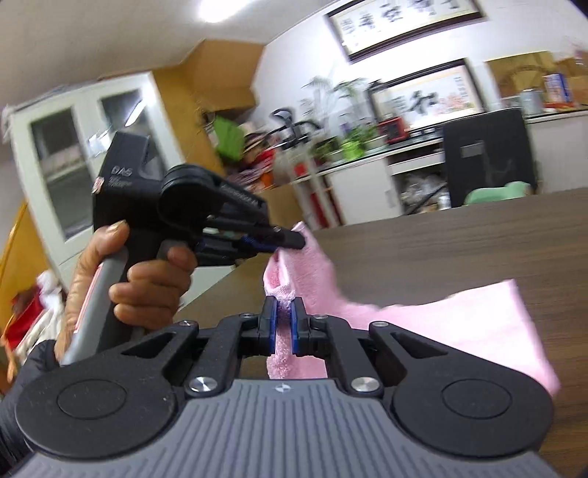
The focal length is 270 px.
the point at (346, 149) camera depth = 159 centimetres.
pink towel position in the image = (459, 324)
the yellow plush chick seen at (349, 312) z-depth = No yellow plush chick in this image.
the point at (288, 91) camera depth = 215 centimetres.
